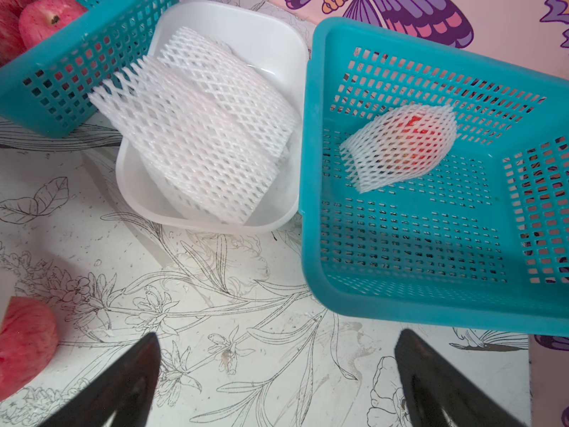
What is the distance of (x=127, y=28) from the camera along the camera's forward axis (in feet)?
0.692

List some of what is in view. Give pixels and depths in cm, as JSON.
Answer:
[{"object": "white plastic tray", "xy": [277, 41], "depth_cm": 29.2}]

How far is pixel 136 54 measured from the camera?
247 millimetres

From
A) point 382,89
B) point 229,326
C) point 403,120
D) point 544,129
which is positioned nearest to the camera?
point 229,326

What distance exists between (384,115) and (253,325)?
26.3cm

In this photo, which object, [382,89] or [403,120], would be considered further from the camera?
[382,89]

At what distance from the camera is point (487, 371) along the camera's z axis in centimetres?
28.0

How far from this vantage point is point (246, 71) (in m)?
0.228

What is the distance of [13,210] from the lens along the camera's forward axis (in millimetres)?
225

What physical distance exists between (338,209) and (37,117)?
0.302 m

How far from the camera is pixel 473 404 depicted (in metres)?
0.063

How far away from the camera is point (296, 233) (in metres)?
0.280

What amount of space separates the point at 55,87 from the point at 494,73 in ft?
1.429

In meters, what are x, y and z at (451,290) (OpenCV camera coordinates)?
(0.191, 0.082, 0.283)

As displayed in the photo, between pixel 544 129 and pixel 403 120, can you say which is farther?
pixel 544 129

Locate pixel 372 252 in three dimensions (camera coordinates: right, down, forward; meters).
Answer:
(0.103, 0.042, 0.289)

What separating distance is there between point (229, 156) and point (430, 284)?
0.872 ft

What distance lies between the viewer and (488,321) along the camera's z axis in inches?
7.16
